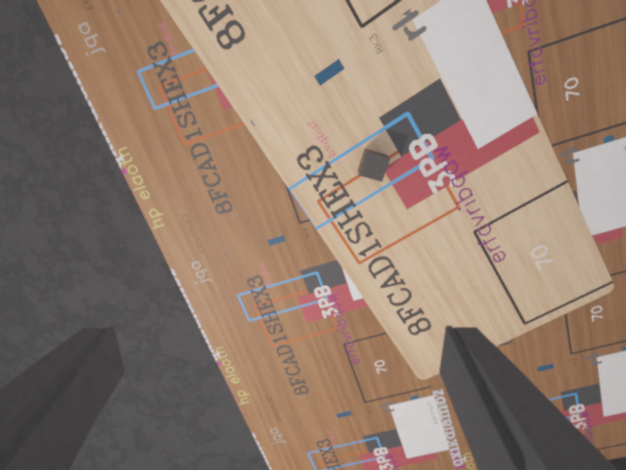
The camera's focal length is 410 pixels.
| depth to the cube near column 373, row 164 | 344 mm |
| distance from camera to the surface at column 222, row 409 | 1580 mm |
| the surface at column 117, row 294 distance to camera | 1416 mm |
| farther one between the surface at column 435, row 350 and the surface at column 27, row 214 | the surface at column 27, row 214 |
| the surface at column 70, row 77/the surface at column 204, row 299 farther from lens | the surface at column 70, row 77 |
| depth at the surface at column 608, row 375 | 435 mm |
